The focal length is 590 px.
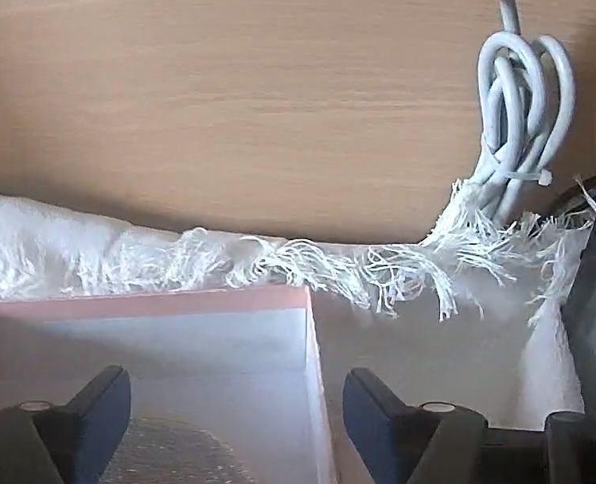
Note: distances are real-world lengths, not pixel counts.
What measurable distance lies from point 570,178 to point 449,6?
0.364 feet

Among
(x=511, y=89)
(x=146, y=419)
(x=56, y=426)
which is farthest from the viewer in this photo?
(x=146, y=419)

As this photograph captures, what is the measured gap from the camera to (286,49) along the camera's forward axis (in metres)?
0.265

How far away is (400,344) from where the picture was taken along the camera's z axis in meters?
0.283

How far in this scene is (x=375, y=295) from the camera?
0.270 meters

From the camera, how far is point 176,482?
26.0 cm

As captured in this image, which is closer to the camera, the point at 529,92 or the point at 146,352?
the point at 529,92

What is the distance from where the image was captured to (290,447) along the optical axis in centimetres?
27.7

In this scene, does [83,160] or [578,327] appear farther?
[83,160]

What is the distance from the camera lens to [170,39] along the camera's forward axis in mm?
264

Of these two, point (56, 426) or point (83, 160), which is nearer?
point (56, 426)

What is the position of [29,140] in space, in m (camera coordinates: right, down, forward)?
(-0.150, -0.058, 0.305)

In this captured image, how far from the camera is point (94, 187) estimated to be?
0.323 meters

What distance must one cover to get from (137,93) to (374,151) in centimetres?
12.4

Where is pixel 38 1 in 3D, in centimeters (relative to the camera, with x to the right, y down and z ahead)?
(-12.4, -11.9, 25.0)

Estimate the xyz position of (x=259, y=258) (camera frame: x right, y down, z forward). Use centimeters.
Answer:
(-1.9, 0.8, 28.9)

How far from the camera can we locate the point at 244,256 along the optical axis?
0.292m

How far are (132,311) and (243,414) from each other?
0.076 meters

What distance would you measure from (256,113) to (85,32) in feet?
0.309

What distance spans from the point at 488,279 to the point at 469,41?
4.38 inches

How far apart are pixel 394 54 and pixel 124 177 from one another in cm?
16.0

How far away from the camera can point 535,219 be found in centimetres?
27.2

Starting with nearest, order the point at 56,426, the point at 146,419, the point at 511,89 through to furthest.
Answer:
the point at 56,426
the point at 511,89
the point at 146,419
